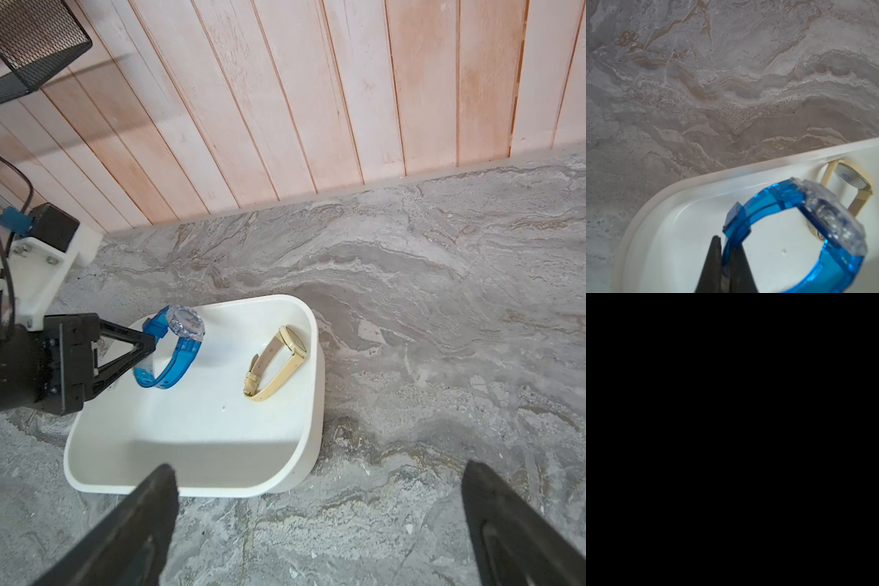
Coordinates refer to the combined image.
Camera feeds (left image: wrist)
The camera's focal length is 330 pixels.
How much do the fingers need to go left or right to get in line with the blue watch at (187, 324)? Left: 5.4 inches.
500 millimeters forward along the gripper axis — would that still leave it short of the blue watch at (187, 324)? Nope.
